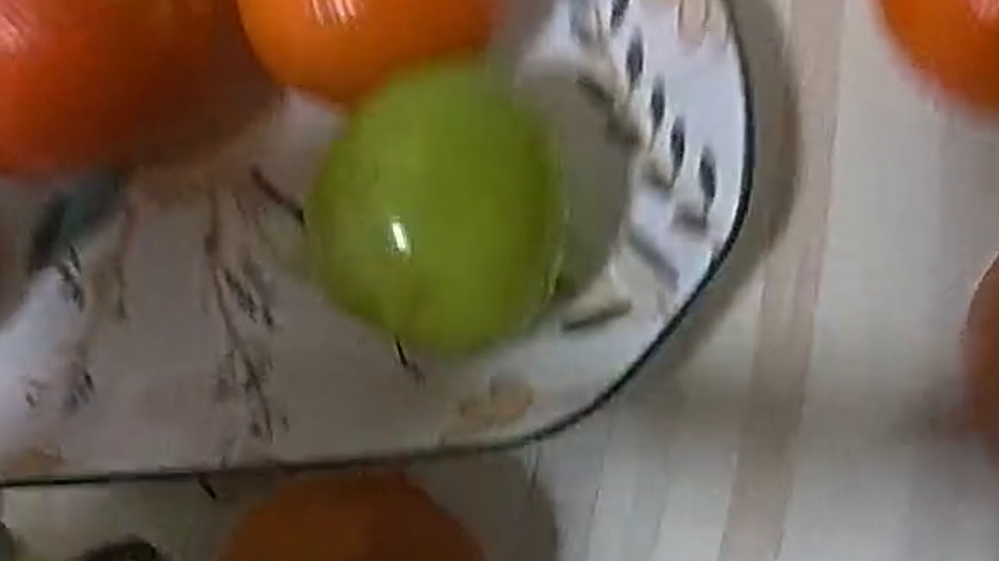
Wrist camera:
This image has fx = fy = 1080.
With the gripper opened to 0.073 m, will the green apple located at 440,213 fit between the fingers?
yes
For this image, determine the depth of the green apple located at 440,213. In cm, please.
It's roughly 20.2 cm from the lens.
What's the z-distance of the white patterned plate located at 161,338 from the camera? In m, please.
It's roughly 0.269 m from the lens.
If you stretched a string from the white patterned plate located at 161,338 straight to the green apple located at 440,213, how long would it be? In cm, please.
9.6 cm or so.
